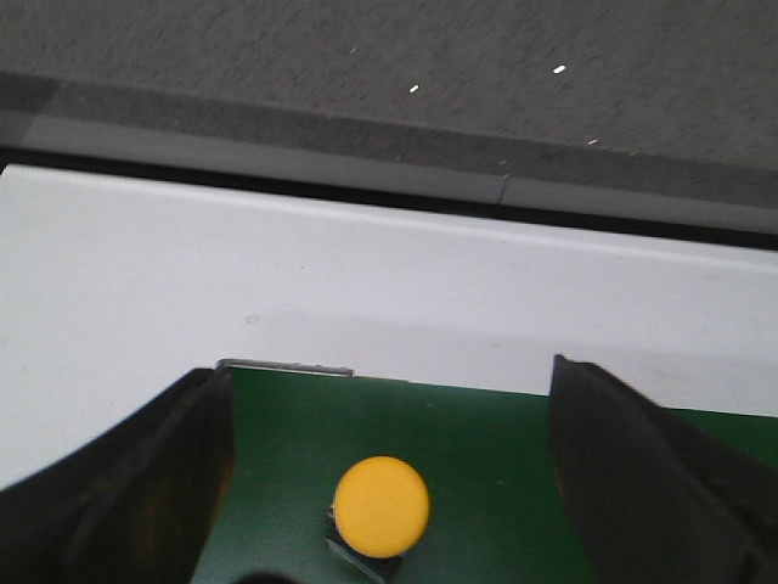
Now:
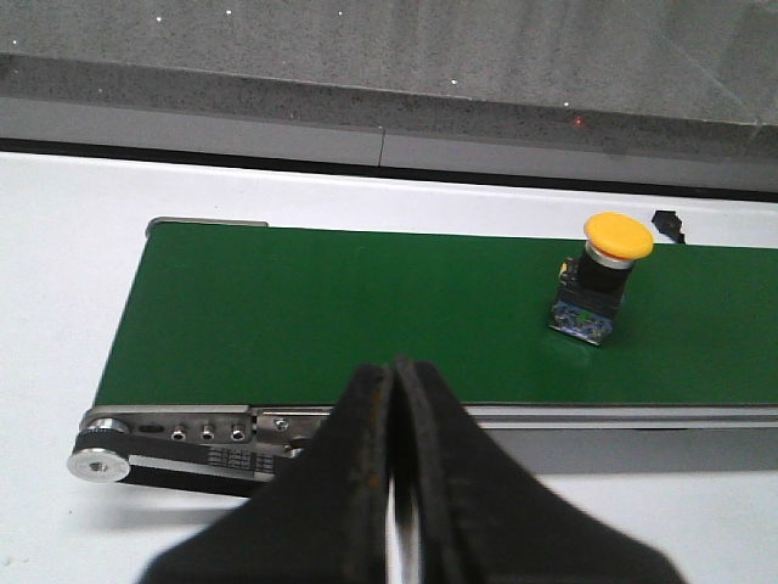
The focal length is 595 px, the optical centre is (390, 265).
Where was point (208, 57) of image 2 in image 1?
[301, 82]
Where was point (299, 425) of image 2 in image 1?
out of view
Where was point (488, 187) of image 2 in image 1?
[634, 241]
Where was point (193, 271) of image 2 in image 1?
[268, 450]
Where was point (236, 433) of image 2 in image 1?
out of view
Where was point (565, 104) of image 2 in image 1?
[765, 164]
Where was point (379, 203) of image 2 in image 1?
[495, 265]
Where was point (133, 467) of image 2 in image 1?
out of view
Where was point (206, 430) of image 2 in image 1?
out of view
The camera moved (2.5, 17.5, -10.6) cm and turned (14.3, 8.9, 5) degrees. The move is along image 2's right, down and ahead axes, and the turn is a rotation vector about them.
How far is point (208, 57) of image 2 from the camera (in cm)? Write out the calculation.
Same point in image 1: (301, 82)
Lens distortion: small
Corrected for the turn = (301, 82) rotated by (-14.3, -8.9, -5) degrees = (200, 245)
Disparity in y = 245 - 57 = 188 px
Pixels from centre = 245 - 265 = -20 px
Depth = (focal length * move down - pixels from centre * move ahead) / disparity = (595 * 17.5 - (-20) * (-10.6)) / 188 = (10412.5 - 212) / 188 = 10200.5 / 188 = 54.3 cm
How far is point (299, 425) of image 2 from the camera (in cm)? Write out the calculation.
Same point in image 1: out of view, so can't triangulate
Depth by eye ≈ 31.3 cm
